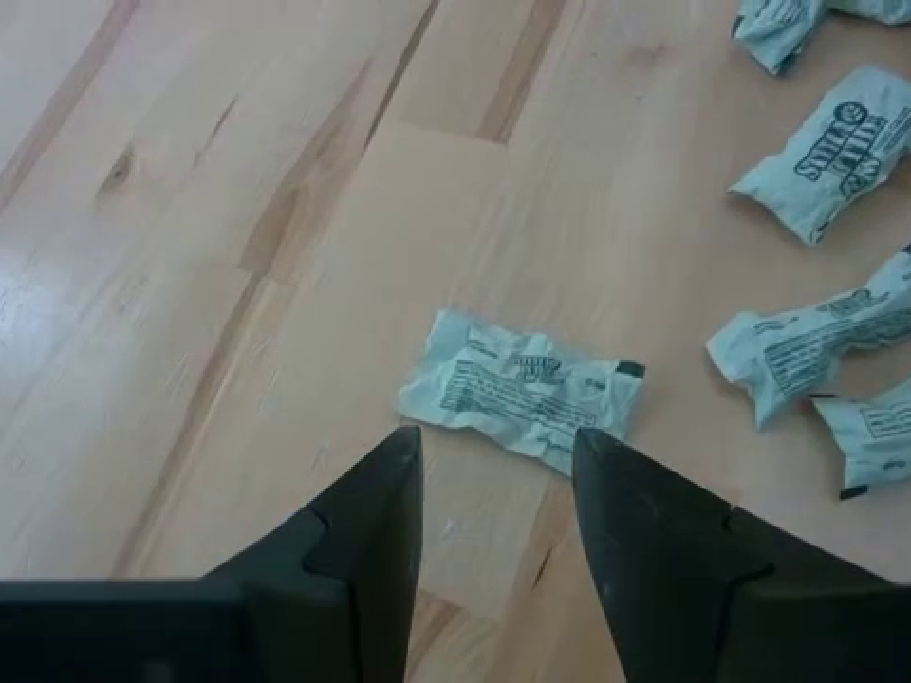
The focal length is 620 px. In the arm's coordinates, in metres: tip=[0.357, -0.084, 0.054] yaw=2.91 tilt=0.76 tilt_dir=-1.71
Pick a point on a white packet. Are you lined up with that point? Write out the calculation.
White packet: pixel (777, 351)
Going straight down, the gripper lands at: (502, 499)
Error right in the image ≈ 0.065 m
Error up in the image ≈ 0.030 m
Image right, in the arm's axes = (cos(yaw), sin(yaw)) = (cos(2.91), sin(2.91)) = (-0.973, 0.230)
Image up, in the arm's axes = (-sin(yaw), cos(yaw)) = (-0.230, -0.973)
Move = error right × image right + error up × image up = 0.065 × (-0.973, 0.230) + 0.030 × (-0.230, -0.973) = (-0.070, -0.014) m
Target = tip + move = (0.357, -0.084) + (-0.070, -0.014) = (0.287, -0.098) m
Length of the move = √((-0.070)² + (-0.014)²) = 0.071 m
Lined up (within 0.02 m)? 0.071 ≥ 0.02, so no
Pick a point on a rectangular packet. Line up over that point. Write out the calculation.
Rectangular packet: pixel (503, 382)
Going straight down, the gripper lands at: (502, 499)
Error right in the image ≈ 0.001 m
Error up in the image ≈ 0.029 m
Image right, in the arm's axes = (cos(yaw), sin(yaw)) = (cos(2.91), sin(2.91)) = (-0.973, 0.230)
Image up, in the arm's axes = (-sin(yaw), cos(yaw)) = (-0.230, -0.973)
Move = error right × image right + error up × image up = 0.001 × (-0.973, 0.230) + 0.029 × (-0.230, -0.973) = (-0.008, -0.028) m
Target = tip + move = (0.357, -0.084) + (-0.008, -0.028) = (0.349, -0.112) m
Length of the move = √((-0.008)² + (-0.028)²) = 0.029 m
Lined up before moving (within 0.02 m)? 0.029 ≥ 0.02, so no
